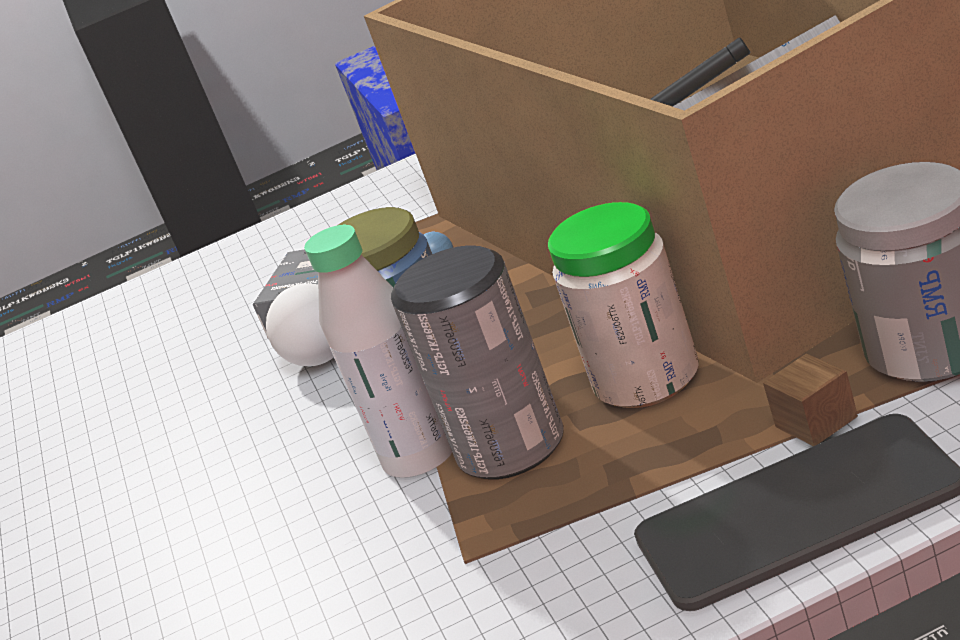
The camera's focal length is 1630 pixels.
The vector from the ball at (298, 326) to the marker at (703, 73) has a length of 0.318 m.
Measured from the camera, the farther of the phone at (796, 510) and the ball at (298, 326) is the ball.
The segment joining the phone at (796, 510) and the jar at (904, 268) has a length of 0.138 m.
The jar at (904, 268) has a depth from the camera of 0.840 m.
The straight-line distance between the spot at pixel (716, 215) and the spot at pixel (849, 420) is 0.131 m.
Looking through the camera, the marker at (703, 73) is about 1.084 m away.
The depth at the spot at pixel (391, 126) is 2.888 m.
